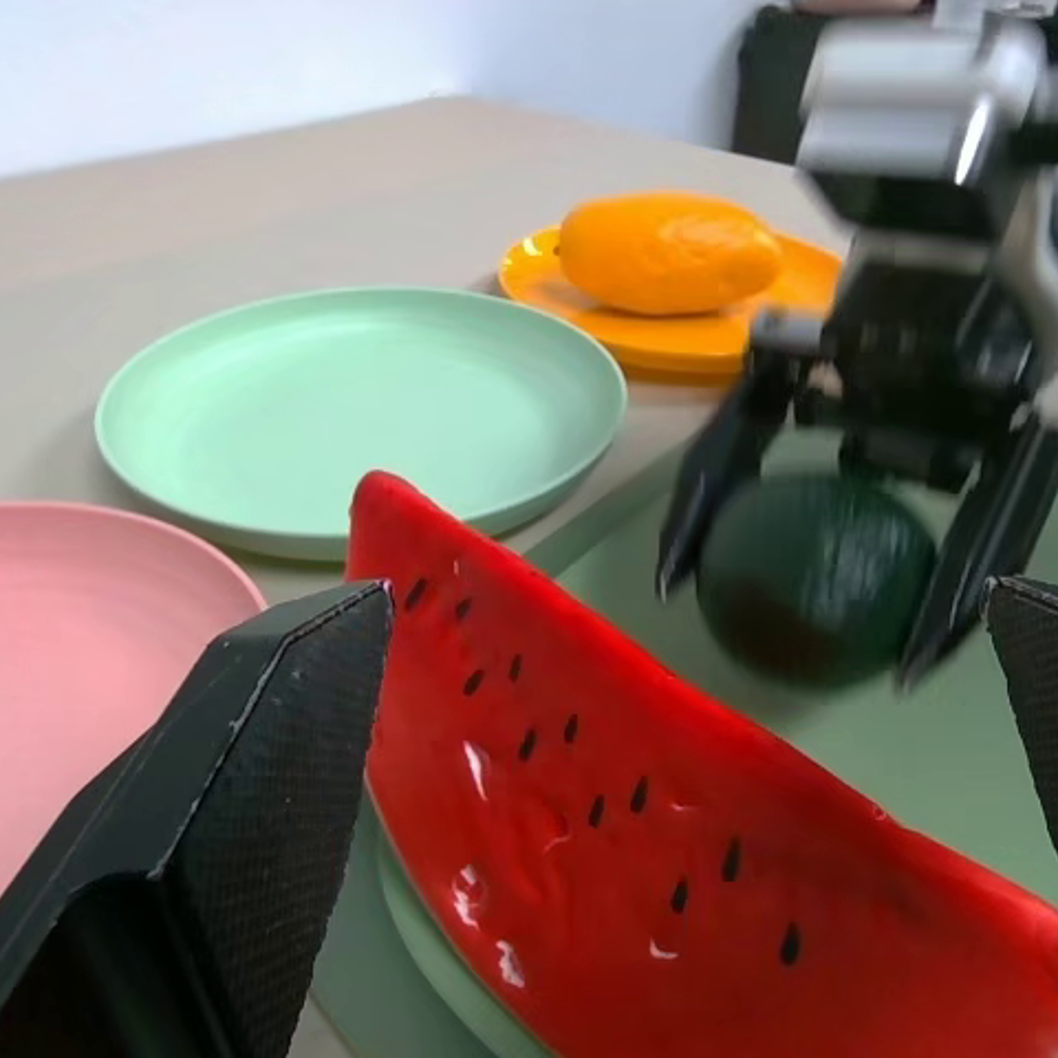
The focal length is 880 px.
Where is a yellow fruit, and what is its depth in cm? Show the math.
Pixel: (671, 250)
Opposite edges: (556, 254), (783, 254)
Apparent size = 783 - 556 = 227 px
True size ≈ 11.2 cm
Depth = focal length × true size / apparent size = 880 × 11.2 / 227 = 43.4 cm
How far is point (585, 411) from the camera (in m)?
0.348
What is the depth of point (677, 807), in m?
0.134
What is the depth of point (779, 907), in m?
0.124
